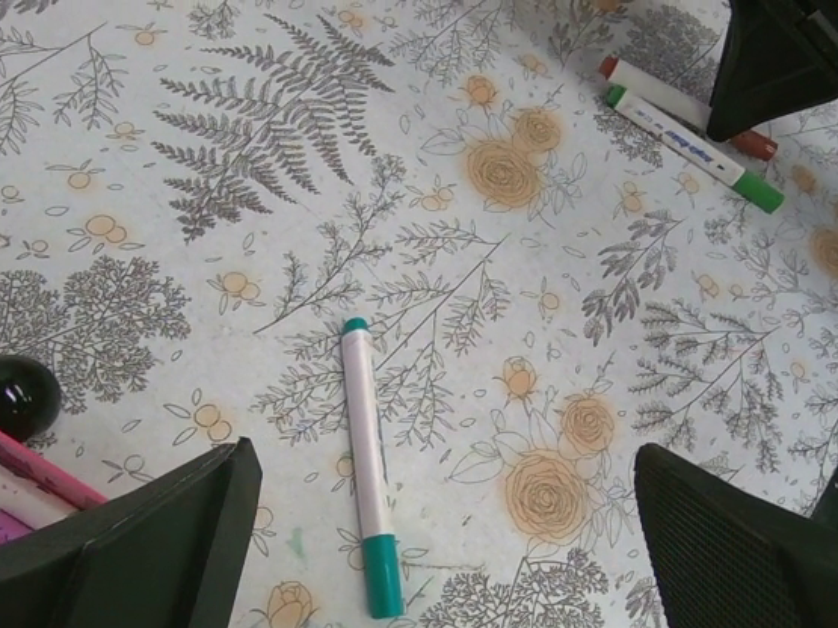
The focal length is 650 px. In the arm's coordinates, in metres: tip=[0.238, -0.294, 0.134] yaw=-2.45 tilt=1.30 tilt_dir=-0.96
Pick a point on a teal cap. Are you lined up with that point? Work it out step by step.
Teal cap: at (382, 578)
Where the gripper would land, going straight down: (358, 535)
Gap right in the picture ≈ 0.010 m
Gap up in the picture ≈ -0.016 m
Picture right, in the arm's axes = (cos(yaw), sin(yaw)) = (cos(-2.45), sin(-2.45)) = (-0.770, -0.638)
Picture up, in the arm's axes = (-sin(yaw), cos(yaw)) = (0.638, -0.770)
Move = gap right × picture right + gap up × picture up = 0.010 × (-0.770, -0.638) + (-0.016) × (0.638, -0.770) = (-0.018, 0.006) m
Goal = tip + move = (0.238, -0.294) + (-0.018, 0.006) = (0.220, -0.288) m
Distance to move = √((-0.018)² + 0.006²) = 0.019 m
Lined up (within 0.02 m)? 0.019 < 0.02, so yes
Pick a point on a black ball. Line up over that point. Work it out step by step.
Black ball: at (9, 396)
Where the gripper would land, going straight down: (358, 535)
Gap right in the picture ≈ -0.121 m
Gap up in the picture ≈ 0.033 m
Picture right, in the arm's axes = (cos(yaw), sin(yaw)) = (cos(-2.45), sin(-2.45)) = (-0.770, -0.638)
Picture up, in the arm's axes = (-sin(yaw), cos(yaw)) = (0.638, -0.770)
Move = gap right × picture right + gap up × picture up = -0.121 × (-0.770, -0.638) + 0.033 × (0.638, -0.770) = (0.114, 0.052) m
Goal = tip + move = (0.238, -0.294) + (0.114, 0.052) = (0.352, -0.242) m
Distance to move = √(0.114² + 0.052²) = 0.125 m
Lined up already (within 0.02 m)? 0.125 ≥ 0.02, so no
